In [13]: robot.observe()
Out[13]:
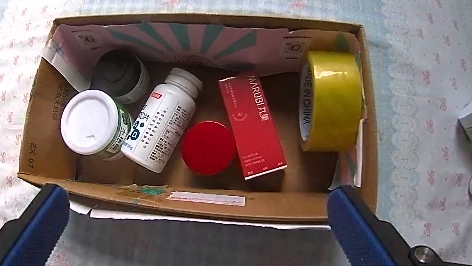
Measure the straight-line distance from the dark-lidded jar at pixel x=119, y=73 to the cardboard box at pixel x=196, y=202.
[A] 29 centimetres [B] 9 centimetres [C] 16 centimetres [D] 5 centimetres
C
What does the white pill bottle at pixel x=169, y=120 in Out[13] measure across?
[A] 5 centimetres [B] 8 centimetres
A
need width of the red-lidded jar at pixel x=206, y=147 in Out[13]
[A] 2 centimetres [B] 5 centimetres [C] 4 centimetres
B
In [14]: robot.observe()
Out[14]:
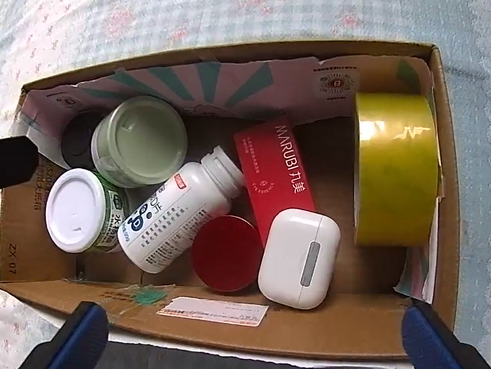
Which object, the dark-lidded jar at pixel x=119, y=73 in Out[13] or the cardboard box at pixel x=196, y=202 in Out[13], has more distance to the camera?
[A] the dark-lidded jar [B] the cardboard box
A
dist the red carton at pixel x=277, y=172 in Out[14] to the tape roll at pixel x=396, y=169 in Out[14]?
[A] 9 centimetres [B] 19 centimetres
A
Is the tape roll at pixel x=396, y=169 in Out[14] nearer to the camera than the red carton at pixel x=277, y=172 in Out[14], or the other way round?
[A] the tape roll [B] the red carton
A
